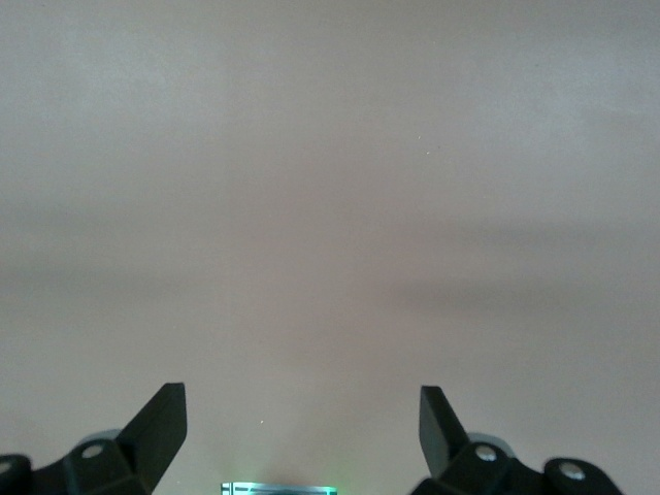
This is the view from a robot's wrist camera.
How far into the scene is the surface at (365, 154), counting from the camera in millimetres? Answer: approximately 519 millimetres
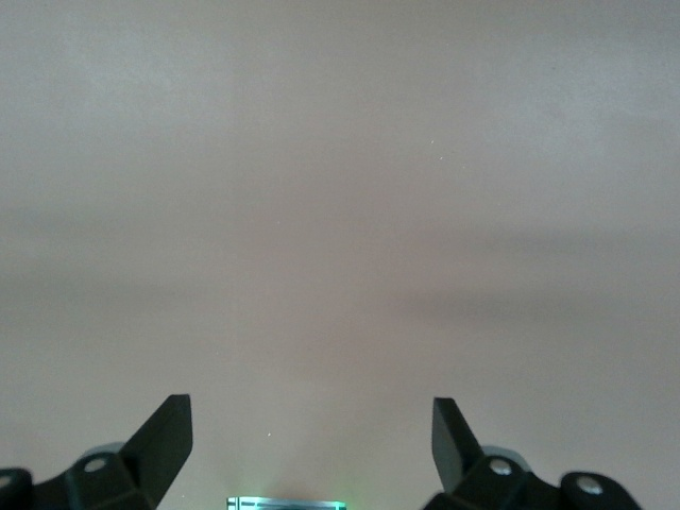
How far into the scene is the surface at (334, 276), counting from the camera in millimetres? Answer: approximately 561 millimetres
